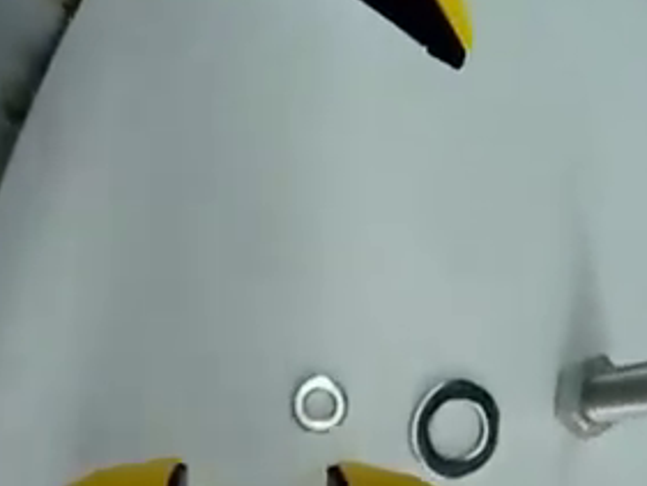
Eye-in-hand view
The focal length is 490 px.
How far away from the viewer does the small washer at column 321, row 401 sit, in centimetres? 15.9 cm
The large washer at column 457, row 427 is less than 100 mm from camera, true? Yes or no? No
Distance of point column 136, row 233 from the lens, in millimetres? 168 mm
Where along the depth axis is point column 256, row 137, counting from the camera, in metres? 0.188 m
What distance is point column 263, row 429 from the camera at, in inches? 6.0 in
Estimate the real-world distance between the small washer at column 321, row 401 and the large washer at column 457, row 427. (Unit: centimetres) 5.1 cm
